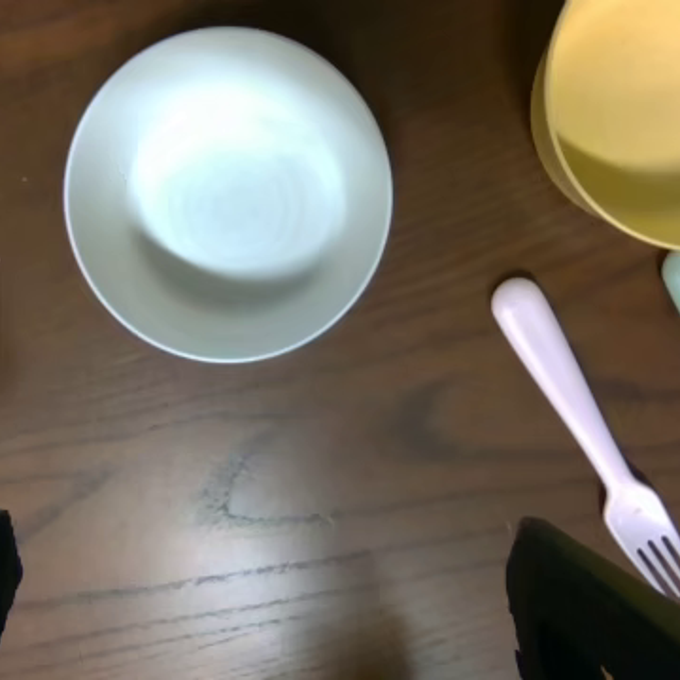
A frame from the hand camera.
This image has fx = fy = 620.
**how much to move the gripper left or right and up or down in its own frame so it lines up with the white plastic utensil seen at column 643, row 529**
right 17.6 cm, down 12.3 cm

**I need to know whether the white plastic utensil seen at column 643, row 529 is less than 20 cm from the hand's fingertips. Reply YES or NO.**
NO

